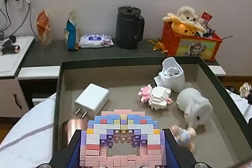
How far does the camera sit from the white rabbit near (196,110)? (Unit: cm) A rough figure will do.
The white rabbit near (196,110) sits about 25 cm away.
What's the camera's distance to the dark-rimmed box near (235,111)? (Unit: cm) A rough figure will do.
Its depth is about 25 cm.
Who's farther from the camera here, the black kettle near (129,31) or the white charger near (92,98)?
The black kettle lies farther out.
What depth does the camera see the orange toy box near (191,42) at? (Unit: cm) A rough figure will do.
It's about 92 cm away.
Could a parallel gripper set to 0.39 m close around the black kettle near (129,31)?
Yes.
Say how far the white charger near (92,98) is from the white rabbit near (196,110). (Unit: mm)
Estimated: 165 mm.
